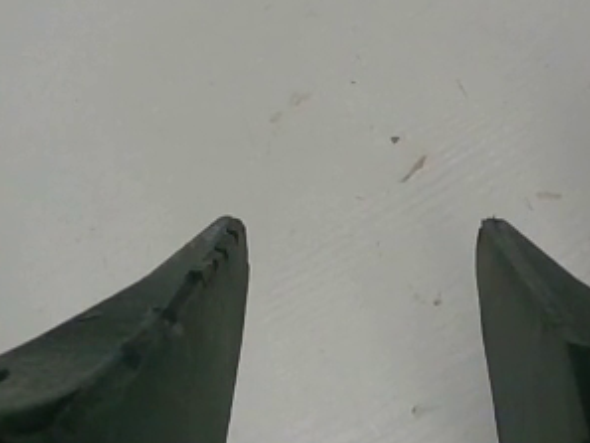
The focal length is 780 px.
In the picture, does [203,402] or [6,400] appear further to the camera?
[203,402]

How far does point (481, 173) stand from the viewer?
0.315 meters

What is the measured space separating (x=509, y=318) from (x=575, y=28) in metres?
0.232

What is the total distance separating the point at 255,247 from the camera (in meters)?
0.354

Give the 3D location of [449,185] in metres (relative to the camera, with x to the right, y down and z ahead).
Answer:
(0.065, -0.015, 0.320)

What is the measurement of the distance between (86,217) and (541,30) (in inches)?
9.31

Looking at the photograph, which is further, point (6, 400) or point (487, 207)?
point (487, 207)

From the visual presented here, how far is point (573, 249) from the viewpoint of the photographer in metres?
0.295

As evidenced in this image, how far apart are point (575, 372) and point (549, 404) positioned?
1.4 cm

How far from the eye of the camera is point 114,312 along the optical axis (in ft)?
0.328

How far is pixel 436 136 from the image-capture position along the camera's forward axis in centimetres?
32.7

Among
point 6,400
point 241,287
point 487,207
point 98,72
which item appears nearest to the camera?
point 6,400

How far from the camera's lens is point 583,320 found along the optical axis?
0.304ft

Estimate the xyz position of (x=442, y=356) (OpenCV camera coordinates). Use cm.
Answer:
(5.9, 5.3, 31.0)

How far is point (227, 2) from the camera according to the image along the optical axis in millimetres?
386

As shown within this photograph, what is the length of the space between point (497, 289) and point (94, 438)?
0.074m

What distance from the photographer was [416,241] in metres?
0.323

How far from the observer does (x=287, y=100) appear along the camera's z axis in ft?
1.185

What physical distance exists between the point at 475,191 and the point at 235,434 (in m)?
0.145

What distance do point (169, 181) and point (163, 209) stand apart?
0.014 m

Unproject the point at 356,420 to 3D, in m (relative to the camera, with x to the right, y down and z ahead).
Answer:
(0.026, 0.080, 0.321)

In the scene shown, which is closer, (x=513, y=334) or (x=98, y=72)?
(x=513, y=334)

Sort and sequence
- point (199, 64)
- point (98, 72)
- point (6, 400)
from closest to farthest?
point (6, 400) → point (199, 64) → point (98, 72)
